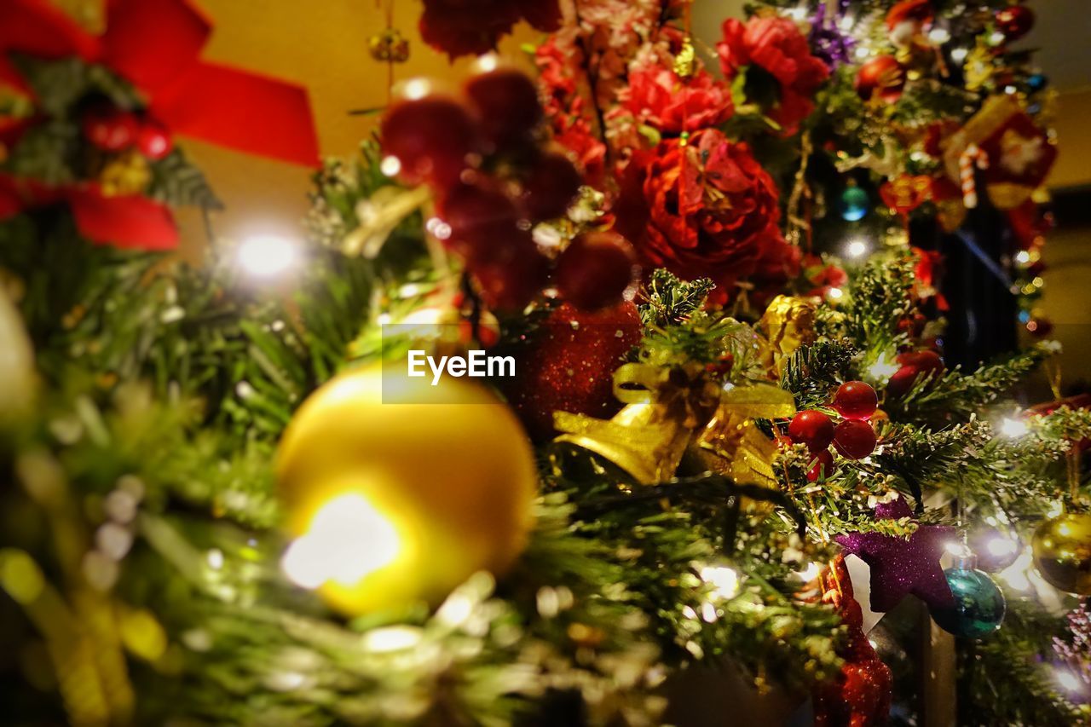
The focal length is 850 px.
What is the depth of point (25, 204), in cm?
22.5
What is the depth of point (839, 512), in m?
0.386
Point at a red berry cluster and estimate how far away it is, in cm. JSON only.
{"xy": [503, 193], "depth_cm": 23.1}
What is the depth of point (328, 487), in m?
0.217
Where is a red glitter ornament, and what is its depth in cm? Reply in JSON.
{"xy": [857, 669], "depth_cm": 40.1}
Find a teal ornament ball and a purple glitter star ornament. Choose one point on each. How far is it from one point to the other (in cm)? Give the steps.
Teal ornament ball: pixel (971, 605), depth ≈ 47.2 cm
Purple glitter star ornament: pixel (903, 560), depth ≈ 44.7 cm
Difference across the image ≈ 5.8 cm
Depth difference = 47.2 − 44.7 = 2.5 cm
Total distance = √(difference across the image² + depth difference²) = √(5.8² + 2.5²) = 6.3 cm
